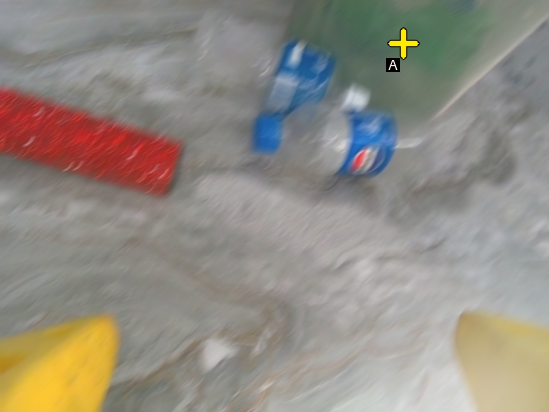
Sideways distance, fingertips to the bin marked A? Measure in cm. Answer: Best guess: 9.8 cm to the right.
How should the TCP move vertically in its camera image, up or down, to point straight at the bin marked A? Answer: Head up to aim at the bin marked A.
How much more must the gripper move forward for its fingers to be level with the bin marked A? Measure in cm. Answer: About 23.7 cm.
